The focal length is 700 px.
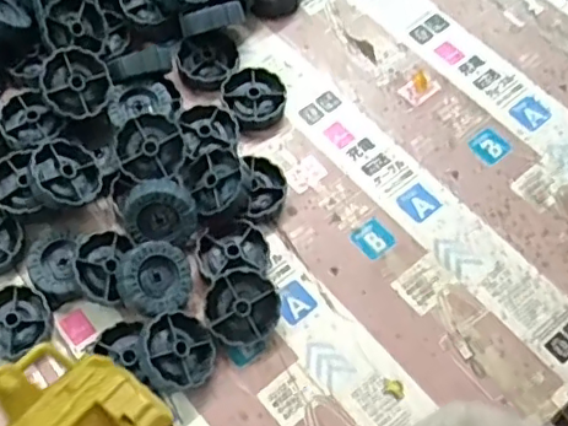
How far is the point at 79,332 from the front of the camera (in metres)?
0.36

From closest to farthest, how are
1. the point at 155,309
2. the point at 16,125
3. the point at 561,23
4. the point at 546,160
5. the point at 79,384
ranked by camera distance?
1. the point at 79,384
2. the point at 155,309
3. the point at 16,125
4. the point at 546,160
5. the point at 561,23

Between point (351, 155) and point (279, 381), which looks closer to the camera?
point (279, 381)

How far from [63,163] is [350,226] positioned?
0.537 feet

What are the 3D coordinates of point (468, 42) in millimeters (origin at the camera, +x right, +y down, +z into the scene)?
(116, -108, 470)

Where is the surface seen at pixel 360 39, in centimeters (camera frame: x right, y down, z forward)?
(4.8, -11.1, 46.6)

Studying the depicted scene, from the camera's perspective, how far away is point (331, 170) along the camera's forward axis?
0.42m

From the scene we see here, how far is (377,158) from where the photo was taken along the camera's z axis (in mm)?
426

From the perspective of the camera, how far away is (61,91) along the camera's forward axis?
1.262ft

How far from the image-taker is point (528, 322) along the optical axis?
385 millimetres

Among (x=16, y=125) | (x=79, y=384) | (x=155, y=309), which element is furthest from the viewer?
(x=16, y=125)

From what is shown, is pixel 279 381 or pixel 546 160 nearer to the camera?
pixel 279 381

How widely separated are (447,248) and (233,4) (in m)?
0.19

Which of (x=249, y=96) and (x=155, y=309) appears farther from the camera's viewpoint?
(x=249, y=96)

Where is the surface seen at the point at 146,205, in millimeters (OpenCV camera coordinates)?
(-72, -4, 364)

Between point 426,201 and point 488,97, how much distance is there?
0.09 meters

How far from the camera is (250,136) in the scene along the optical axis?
1.407ft

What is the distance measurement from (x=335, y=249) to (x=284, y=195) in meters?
0.04

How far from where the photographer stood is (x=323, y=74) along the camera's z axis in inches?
17.77

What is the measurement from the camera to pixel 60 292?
0.36 m

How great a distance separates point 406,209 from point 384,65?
102 millimetres

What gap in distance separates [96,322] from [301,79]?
0.20m

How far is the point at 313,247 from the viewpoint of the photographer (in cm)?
39.6
